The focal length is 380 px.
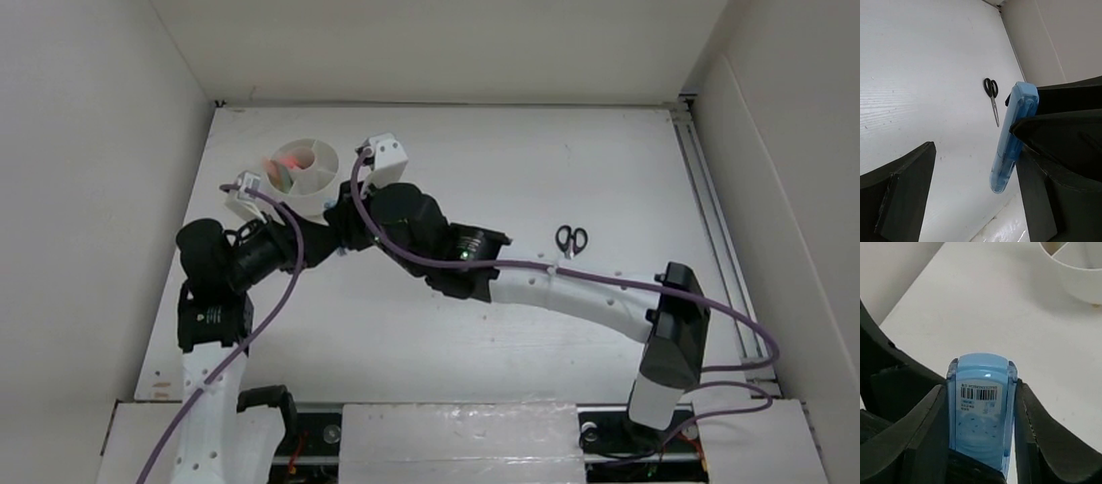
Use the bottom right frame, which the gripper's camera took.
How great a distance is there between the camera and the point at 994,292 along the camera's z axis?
526 millimetres

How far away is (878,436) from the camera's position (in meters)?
0.10

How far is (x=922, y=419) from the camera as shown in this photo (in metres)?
0.11

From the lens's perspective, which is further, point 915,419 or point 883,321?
point 883,321

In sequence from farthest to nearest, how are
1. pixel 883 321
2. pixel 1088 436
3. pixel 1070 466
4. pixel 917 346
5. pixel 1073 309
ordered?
pixel 883 321
pixel 917 346
pixel 1073 309
pixel 1088 436
pixel 1070 466

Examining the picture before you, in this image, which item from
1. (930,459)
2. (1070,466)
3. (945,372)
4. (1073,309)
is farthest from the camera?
(945,372)

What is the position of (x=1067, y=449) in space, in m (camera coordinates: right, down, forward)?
(0.019, 0.019, 0.083)

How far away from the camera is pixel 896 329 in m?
0.58

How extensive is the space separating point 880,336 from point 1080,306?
12.19 inches

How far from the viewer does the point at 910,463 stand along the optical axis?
0.257 feet

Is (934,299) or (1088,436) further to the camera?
(934,299)

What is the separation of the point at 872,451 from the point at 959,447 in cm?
6.8

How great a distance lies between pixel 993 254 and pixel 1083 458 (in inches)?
20.04

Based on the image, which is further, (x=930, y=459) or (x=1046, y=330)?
(x=1046, y=330)

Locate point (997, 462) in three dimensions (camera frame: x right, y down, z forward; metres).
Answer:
(0.007, 0.040, 0.154)

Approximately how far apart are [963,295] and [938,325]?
0.188 ft

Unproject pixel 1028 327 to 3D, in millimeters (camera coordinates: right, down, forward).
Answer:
(61, -45, 482)

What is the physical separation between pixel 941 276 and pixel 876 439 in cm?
51.1

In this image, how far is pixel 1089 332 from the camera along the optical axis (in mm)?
445

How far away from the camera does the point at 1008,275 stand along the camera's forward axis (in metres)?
0.53

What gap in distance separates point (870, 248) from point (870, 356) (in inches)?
15.27

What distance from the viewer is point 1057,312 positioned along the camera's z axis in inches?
18.64

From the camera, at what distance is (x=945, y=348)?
524mm
